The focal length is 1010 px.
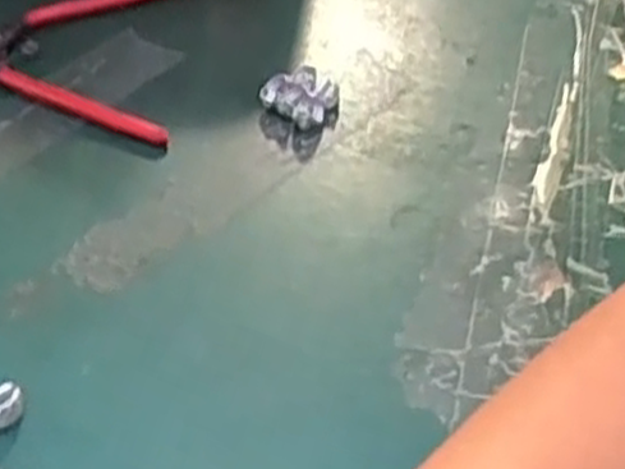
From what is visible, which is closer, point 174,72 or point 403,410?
point 403,410

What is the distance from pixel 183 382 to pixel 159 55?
21.5cm

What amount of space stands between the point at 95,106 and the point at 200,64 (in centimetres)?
6.5

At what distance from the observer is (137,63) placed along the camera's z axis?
1.700 ft

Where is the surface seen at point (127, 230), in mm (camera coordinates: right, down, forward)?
(-78, -2, 433)

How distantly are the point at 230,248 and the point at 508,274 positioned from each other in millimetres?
114

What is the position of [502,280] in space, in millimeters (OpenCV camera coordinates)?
(77, 19, 407)

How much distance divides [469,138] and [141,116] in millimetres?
154

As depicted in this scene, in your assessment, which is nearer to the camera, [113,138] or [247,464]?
[247,464]

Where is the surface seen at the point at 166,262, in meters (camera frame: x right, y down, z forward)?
(-0.059, 0.011, 0.418)

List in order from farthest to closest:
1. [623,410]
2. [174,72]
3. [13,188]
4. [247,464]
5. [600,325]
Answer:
[174,72], [13,188], [247,464], [600,325], [623,410]

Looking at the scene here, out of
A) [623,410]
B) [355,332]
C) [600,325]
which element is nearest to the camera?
[623,410]

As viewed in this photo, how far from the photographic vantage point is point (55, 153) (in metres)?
0.474

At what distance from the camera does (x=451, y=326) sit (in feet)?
1.277

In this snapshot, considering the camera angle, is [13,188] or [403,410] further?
[13,188]

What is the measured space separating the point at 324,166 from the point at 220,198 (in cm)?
5.0

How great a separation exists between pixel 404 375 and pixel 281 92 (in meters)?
0.166

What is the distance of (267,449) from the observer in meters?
0.352

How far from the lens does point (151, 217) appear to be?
1.437 feet

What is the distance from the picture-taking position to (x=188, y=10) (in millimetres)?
554

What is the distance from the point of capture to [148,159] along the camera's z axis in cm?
46.6

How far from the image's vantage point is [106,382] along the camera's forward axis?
1.214 feet

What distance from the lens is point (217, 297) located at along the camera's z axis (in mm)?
400
